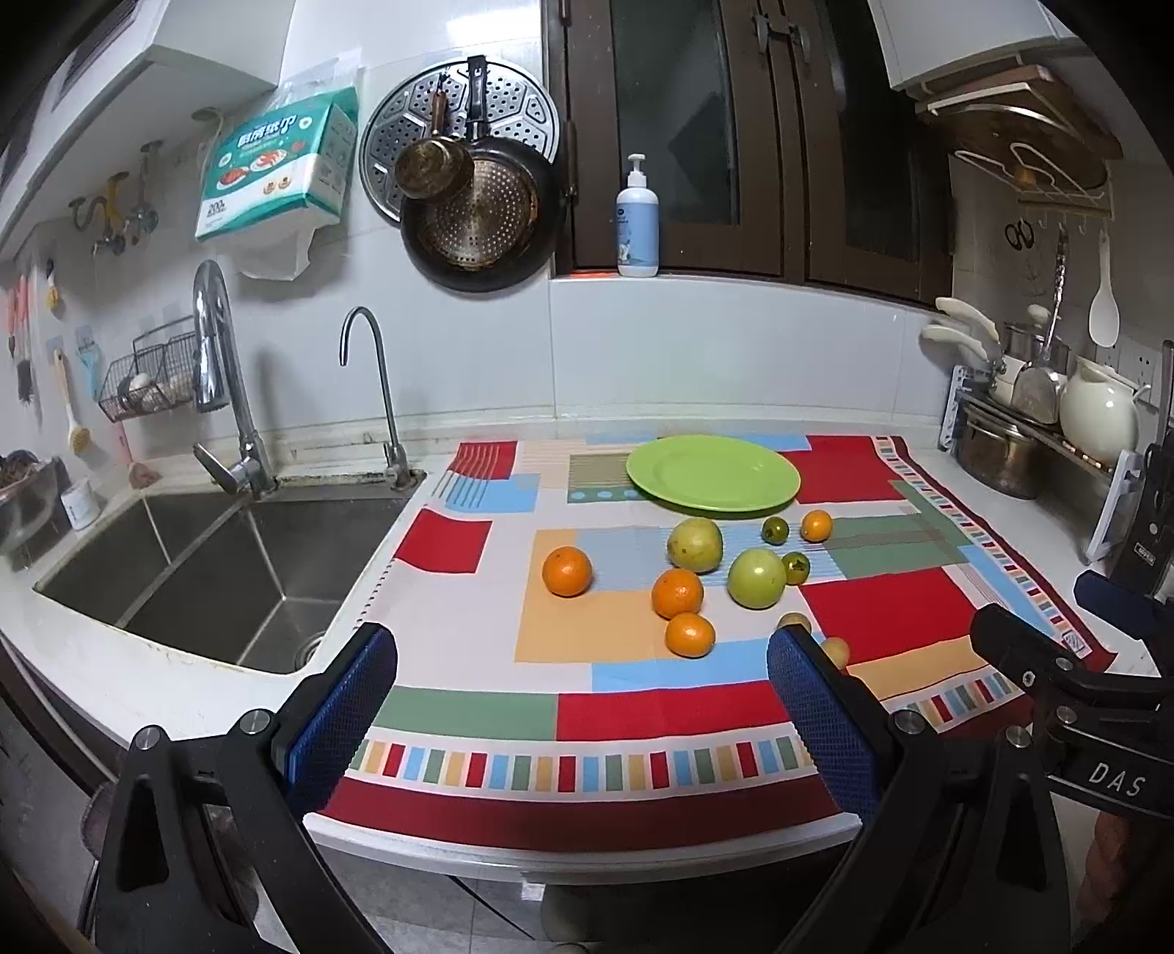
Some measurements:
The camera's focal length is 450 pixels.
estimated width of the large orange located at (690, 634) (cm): 3.5
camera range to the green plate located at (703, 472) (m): 0.567
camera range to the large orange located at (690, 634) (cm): 29.5
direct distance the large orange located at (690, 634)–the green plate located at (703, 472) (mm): 312
